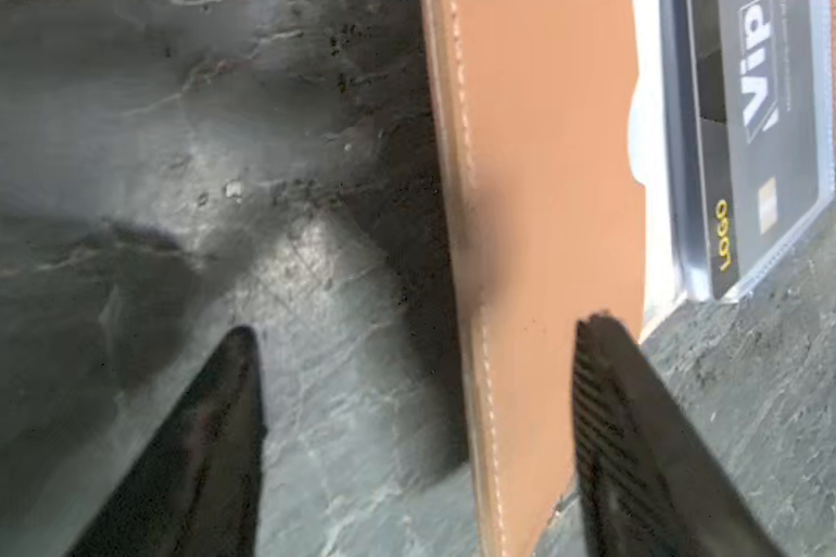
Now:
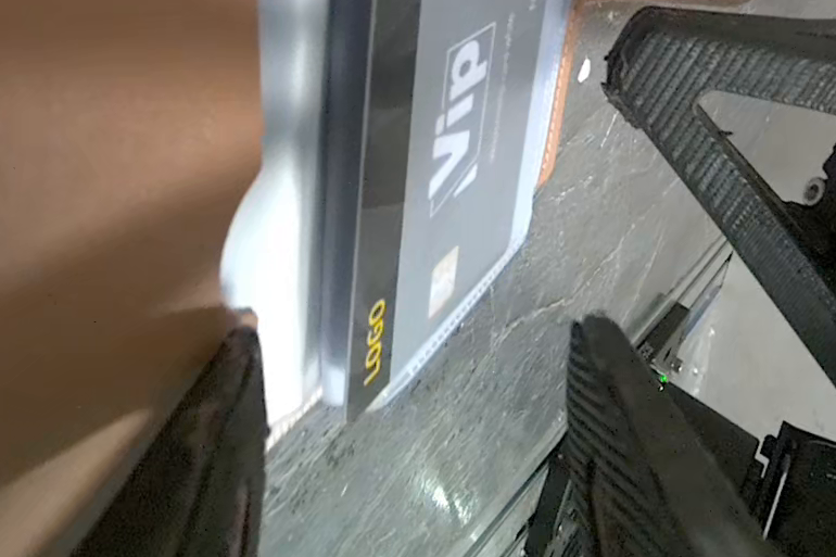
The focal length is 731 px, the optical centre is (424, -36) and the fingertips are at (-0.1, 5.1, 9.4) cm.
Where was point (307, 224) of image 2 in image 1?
[662, 133]
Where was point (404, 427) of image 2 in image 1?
[754, 377]
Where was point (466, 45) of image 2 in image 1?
[751, 7]
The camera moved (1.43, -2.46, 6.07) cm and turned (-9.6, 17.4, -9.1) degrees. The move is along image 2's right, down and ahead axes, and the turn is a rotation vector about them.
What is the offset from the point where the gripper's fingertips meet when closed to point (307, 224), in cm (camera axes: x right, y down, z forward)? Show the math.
Match in image 1: (662, 133)
Lens distortion: small
With the camera's turn undone = (662, 133) rotated by (9.6, -17.4, 9.1) degrees = (412, 18)
Shift in y = 18 − 224 = -206 px
Pixels from centre = 18 − (-36) = 54 px
Depth = (focal length × move down − pixels from centre × move ahead) / shift = (731 × (-2.46) − 54 × 6.07) / (-206) = (-1798.26 − 327.78) / (-206) = -2126.04 / (-206) = 10.3 cm
Right of the camera ≈ -1.7 cm
Down from the camera ≈ 3.4 cm
Offset = (right, down, depth) − fingertips = (-1.7, 3.4, 10.3) − (-0.1, 5.1, 9.4) = (-1.6, -1.7, 0.9) cm
Is that point where the fingertips would close? no
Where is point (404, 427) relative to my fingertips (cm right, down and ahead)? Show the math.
Match in image 1: (754, 377)
Lens distortion: small
With the camera's turn undone = (754, 377) rotated by (9.6, -17.4, 9.1) degrees = (449, 230)
Shift in y = 230 − 427 = -197 px
Pixels from centre = 230 − (-36) = 266 px
Depth = (focal length × move down − pixels from centre × move ahead) / shift = (731 × (-2.46) − 266 × 6.07) / (-197) = (-1798.26 − 1614.62) / (-197) = -3412.88 / (-197) = 17.3 cm
Right of the camera ≈ -0.5 cm
Down from the camera ≈ 10.3 cm
Offset = (right, down, depth) − fingertips = (-0.5, 10.3, 17.3) − (-0.1, 5.1, 9.4) = (-0.4, 5.2, 7.9) cm
Is that point where the fingertips would close? no
